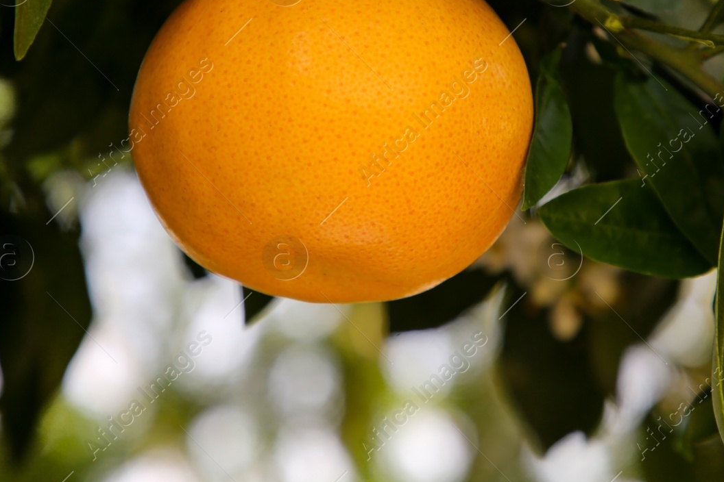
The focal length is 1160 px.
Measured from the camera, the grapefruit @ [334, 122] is 296 mm away.
